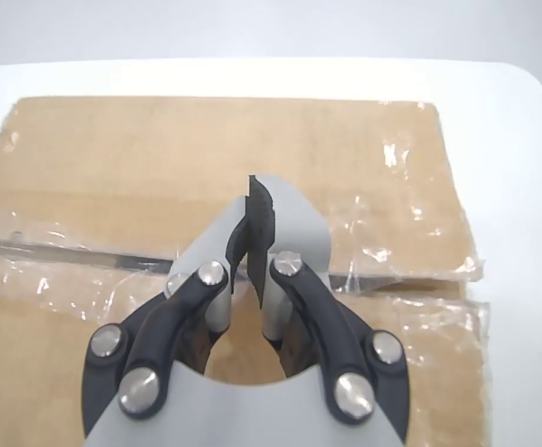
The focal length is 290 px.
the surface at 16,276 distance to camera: 15.1 centimeters
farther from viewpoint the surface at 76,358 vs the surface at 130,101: The surface at 130,101
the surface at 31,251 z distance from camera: 15.6 centimeters
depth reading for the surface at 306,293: 8.1 centimeters
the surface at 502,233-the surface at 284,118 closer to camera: The surface at 284,118
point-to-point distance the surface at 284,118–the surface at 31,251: 17.4 centimeters
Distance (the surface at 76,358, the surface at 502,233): 40.6 centimeters
